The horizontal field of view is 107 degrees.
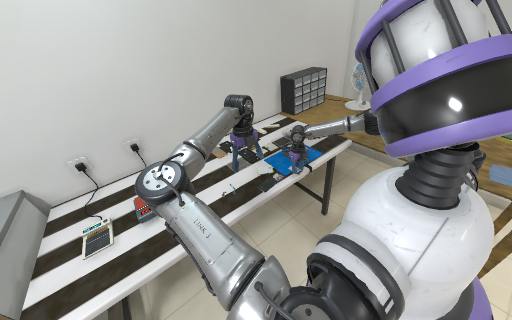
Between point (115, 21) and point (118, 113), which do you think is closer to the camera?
point (115, 21)

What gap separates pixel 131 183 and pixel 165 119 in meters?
0.43

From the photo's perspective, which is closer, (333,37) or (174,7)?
(174,7)

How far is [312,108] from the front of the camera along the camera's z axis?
1.72 m

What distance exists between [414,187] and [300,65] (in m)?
1.65

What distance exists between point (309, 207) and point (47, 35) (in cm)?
192.2

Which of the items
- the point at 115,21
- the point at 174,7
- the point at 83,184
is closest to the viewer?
the point at 115,21

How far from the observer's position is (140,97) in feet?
3.52

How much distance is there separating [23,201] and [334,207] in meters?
2.02

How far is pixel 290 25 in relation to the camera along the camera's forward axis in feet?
4.75

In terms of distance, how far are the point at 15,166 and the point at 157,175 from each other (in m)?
1.09

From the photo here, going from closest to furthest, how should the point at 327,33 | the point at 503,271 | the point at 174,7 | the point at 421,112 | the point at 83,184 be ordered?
1. the point at 421,112
2. the point at 174,7
3. the point at 83,184
4. the point at 503,271
5. the point at 327,33

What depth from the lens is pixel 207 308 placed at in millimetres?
1208

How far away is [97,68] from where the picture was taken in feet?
3.03

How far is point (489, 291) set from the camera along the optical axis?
111.3 centimetres

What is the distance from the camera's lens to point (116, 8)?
2.885 ft

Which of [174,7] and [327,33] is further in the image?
[327,33]

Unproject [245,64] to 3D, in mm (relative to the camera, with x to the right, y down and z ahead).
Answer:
(-75, -682, 1363)

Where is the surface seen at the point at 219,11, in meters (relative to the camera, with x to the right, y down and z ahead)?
(-0.216, -0.879, 1.130)

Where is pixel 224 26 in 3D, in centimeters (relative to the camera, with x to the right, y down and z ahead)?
(-19.5, -82.5, 118.0)

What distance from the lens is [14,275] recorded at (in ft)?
2.31

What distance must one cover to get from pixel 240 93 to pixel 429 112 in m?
1.34

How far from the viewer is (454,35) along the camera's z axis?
0.20 metres
